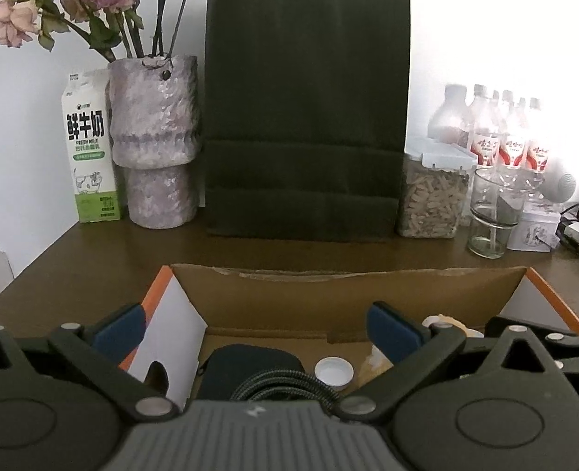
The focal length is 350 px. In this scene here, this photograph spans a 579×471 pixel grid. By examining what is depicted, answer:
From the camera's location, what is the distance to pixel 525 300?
0.269m

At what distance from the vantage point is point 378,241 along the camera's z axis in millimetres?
469

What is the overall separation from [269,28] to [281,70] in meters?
0.056

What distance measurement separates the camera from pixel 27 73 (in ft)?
1.518

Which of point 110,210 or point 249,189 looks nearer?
point 249,189

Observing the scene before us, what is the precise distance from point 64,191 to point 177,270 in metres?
0.476

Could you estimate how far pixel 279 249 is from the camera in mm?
447

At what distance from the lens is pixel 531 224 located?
43.7cm

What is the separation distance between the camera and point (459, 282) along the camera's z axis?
27.8 centimetres

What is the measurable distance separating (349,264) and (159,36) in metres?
0.365

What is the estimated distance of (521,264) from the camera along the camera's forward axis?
42.2 centimetres

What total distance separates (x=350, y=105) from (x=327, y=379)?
30.6 cm

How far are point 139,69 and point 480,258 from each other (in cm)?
51.7

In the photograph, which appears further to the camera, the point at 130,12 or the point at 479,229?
the point at 479,229

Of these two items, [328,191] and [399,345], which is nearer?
[399,345]

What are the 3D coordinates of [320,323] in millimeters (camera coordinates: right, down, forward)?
(28, 76, 294)

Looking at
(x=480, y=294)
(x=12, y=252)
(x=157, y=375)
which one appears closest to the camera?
(x=157, y=375)

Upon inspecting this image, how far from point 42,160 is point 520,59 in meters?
0.907

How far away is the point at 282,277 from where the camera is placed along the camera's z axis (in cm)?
27.3

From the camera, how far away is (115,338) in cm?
10.4

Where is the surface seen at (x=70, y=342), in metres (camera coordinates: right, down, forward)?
(-0.057, 0.029, 0.076)

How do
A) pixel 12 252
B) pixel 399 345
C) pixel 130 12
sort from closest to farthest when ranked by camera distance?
1. pixel 399 345
2. pixel 130 12
3. pixel 12 252

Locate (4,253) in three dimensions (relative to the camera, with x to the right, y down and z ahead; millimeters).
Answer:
(-699, 55, 649)
